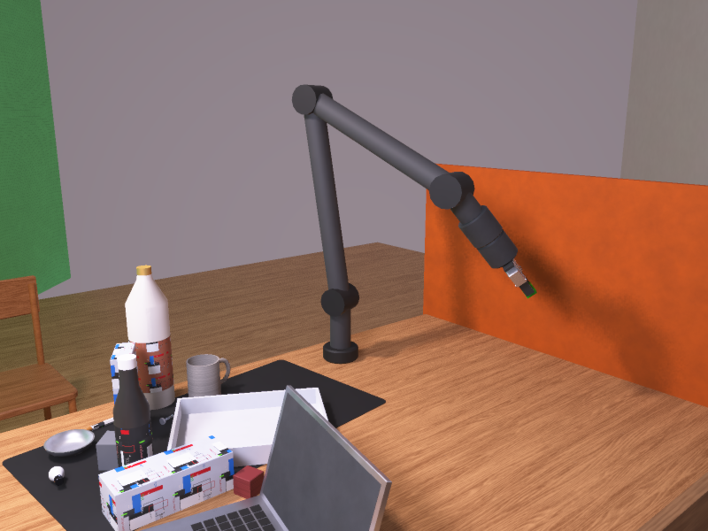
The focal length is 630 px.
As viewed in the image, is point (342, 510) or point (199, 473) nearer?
point (342, 510)

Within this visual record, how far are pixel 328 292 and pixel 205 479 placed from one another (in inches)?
25.57

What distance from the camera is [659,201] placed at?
1398 mm

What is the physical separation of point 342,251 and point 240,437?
0.551m

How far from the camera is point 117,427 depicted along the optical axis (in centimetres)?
106.0

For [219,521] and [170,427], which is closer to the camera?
[219,521]

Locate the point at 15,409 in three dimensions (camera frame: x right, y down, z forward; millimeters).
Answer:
(-1243, 528, 2308)

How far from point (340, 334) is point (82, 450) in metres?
0.672

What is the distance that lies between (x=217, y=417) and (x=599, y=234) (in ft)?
3.239

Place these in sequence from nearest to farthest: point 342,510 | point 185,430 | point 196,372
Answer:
point 342,510, point 185,430, point 196,372

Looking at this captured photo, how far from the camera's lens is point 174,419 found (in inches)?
49.21

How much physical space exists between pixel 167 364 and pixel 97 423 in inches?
7.15

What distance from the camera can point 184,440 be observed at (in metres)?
1.239

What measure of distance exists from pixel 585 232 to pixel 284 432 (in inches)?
36.93

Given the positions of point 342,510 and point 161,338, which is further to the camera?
point 161,338

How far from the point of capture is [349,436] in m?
1.261

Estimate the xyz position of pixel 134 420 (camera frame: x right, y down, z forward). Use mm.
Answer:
(-369, 261, 1054)

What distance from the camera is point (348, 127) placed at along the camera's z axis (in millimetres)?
1445

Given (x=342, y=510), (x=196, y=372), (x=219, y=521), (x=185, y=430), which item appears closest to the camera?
(x=342, y=510)

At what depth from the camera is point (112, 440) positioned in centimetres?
114.3

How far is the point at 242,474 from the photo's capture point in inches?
41.81

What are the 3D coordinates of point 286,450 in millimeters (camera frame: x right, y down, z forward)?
(-107, 293, 994)

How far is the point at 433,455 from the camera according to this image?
46.92 inches
